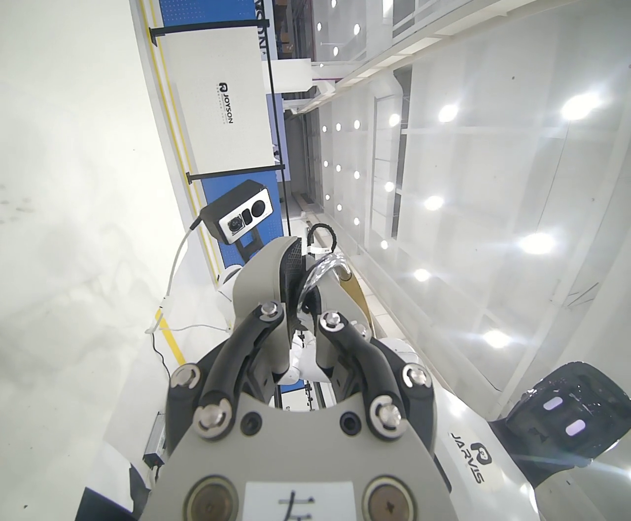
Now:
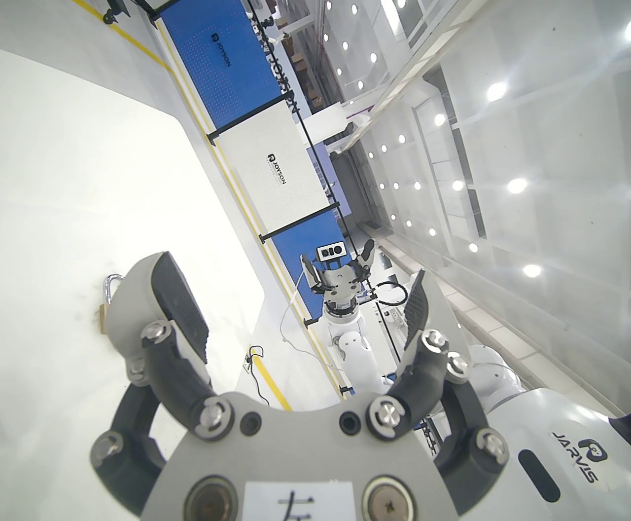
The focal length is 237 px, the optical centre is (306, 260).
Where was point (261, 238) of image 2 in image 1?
[189, 176]
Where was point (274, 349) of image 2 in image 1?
[180, 302]
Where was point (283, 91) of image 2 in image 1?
[258, 15]
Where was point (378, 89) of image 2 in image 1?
[351, 64]
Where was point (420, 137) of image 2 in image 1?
[373, 129]
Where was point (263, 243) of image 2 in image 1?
[190, 184]
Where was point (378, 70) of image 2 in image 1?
[356, 45]
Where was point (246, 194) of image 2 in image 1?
[181, 119]
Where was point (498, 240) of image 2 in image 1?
[404, 243]
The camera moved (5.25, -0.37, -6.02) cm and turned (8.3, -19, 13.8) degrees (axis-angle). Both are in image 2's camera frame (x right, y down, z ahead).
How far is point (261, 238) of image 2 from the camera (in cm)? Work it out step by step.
Match in image 1: (189, 176)
Lens distortion: small
Without the rotation = (189, 176) rotated by (-8.3, 19, -13.8) degrees = (267, 237)
Parallax in x = 267 - 261 = 6 px, too small to triangulate
Estimated depth ≈ 304.8 cm
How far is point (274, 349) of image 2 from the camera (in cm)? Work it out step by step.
Match in image 1: (180, 302)
Lens distortion: small
Without the rotation = (180, 302) rotated by (-8.3, 19, -13.8) degrees = (281, 351)
Parallax in x = 281 - 274 = 7 px, too small to triangulate
Estimated depth ≈ 220.5 cm
